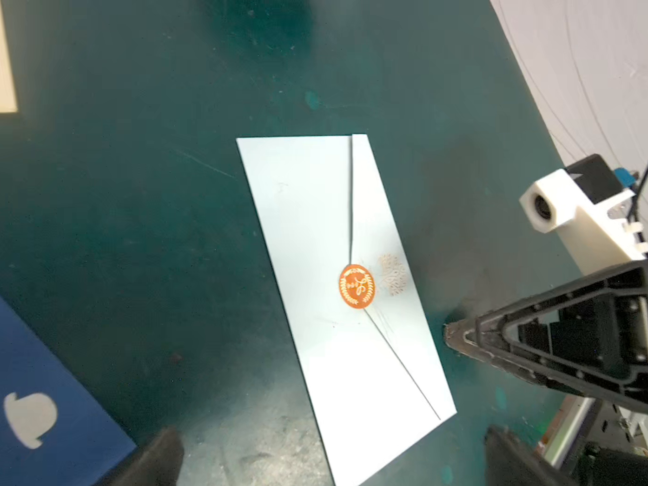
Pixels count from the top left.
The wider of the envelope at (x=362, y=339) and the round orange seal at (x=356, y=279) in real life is the envelope.
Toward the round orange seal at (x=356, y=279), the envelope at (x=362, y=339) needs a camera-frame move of 0 cm to the left, 4 cm up and 1 cm forward.
